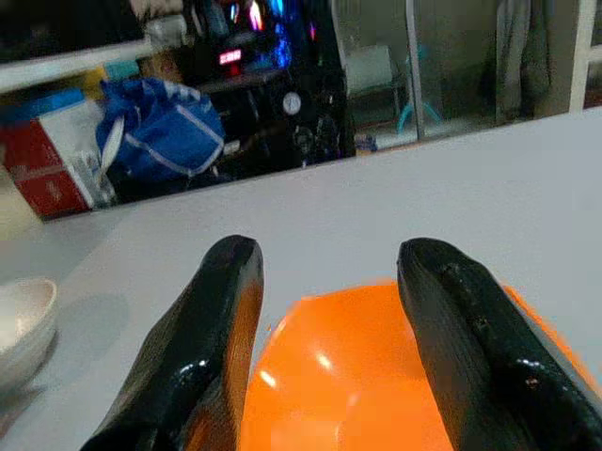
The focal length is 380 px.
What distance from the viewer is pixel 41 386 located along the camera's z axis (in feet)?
1.15

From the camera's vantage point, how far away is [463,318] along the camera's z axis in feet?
0.22

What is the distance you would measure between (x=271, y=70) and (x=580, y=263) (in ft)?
2.81

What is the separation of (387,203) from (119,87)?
64.9cm

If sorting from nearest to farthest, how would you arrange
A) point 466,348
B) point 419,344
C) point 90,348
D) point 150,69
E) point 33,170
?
point 466,348
point 419,344
point 90,348
point 33,170
point 150,69

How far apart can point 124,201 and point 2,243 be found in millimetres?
245

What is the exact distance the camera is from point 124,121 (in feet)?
2.69

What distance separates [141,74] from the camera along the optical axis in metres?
0.99

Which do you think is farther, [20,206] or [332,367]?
[20,206]

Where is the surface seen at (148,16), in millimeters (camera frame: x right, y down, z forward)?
(-482, -634, 1185)

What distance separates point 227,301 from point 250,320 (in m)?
0.01

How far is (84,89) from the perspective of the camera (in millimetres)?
875

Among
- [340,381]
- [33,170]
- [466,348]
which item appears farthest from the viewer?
[33,170]

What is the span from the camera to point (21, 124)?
2.535ft

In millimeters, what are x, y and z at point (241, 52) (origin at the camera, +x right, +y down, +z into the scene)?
(-188, -515, 1169)

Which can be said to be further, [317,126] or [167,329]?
[317,126]

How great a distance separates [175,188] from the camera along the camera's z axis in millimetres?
844

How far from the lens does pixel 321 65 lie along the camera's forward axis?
3.532 ft

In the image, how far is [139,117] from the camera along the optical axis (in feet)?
2.71

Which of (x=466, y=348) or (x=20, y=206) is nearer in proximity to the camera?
(x=466, y=348)

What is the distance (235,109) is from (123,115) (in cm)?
29.8

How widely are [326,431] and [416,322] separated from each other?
0.18m

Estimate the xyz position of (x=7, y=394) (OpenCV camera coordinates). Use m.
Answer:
(-0.269, 0.159, 0.348)
